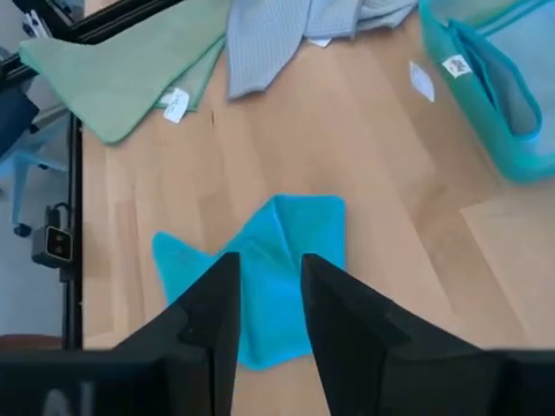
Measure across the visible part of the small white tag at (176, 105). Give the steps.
Actual size ≈ 5.1 cm
Opposite edges: (171, 120), (182, 91)
Apparent size = √((182 - 171)² + (120 - 91)²) = 31 px
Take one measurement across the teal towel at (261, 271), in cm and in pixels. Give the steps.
Actual size ≈ 16.1 cm
Opposite edges: (246, 223), (289, 358)
Apparent size = √((289 - 246)² + (358 - 223)²) = 142 px
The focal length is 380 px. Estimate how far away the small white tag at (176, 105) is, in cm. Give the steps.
Depth = focal length · actual size / apparent size = 380 · 5.1 / 31 = 62.5 cm
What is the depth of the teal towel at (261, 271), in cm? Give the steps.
Depth = focal length · actual size / apparent size = 380 · 16.1 / 142 = 43.1 cm
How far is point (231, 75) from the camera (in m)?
0.57
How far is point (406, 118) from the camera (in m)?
0.45
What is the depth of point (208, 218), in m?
0.49
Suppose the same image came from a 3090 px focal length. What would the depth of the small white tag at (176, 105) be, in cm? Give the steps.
Depth = focal length · actual size / apparent size = 3090 · 5.1 / 31 = 508.4 cm
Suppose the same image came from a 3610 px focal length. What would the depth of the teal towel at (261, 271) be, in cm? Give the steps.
Depth = focal length · actual size / apparent size = 3610 · 16.1 / 142 = 409.3 cm
